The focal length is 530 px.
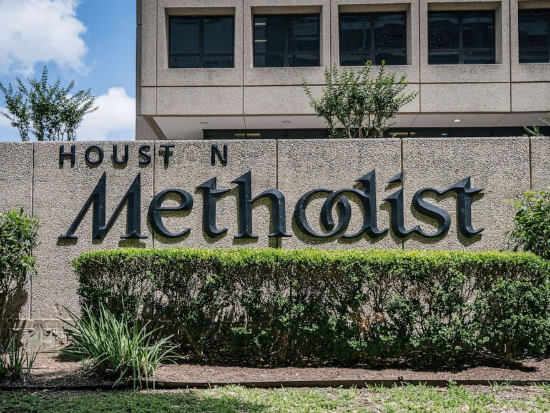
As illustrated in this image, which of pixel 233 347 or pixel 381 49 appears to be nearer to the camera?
pixel 233 347

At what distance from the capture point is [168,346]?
22.5ft

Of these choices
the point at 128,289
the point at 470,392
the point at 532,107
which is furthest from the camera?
the point at 532,107

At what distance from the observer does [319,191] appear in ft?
25.8

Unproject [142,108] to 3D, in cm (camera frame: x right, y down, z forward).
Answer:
(-400, -295, 1596)

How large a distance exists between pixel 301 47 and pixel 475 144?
32.3ft

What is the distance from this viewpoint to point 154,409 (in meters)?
5.07

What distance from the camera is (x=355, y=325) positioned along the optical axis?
253 inches

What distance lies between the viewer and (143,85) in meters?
16.0

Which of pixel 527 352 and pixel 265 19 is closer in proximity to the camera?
pixel 527 352

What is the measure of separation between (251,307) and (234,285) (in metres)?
0.38

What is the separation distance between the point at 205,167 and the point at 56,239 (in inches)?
97.8

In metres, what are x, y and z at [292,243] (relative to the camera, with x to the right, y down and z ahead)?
(0.26, 0.55, 7.86)

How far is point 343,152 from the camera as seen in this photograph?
7.95m

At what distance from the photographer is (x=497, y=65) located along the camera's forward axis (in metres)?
15.6

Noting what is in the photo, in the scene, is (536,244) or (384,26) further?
(384,26)

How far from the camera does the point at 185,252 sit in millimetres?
6763

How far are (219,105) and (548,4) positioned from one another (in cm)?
1056

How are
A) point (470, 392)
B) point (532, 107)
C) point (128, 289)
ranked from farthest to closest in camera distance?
1. point (532, 107)
2. point (128, 289)
3. point (470, 392)

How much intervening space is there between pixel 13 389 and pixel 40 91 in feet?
39.9

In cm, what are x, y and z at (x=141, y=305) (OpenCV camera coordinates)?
(-176, 130, 699)

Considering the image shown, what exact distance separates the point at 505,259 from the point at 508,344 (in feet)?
3.42

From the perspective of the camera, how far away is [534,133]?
12.1m
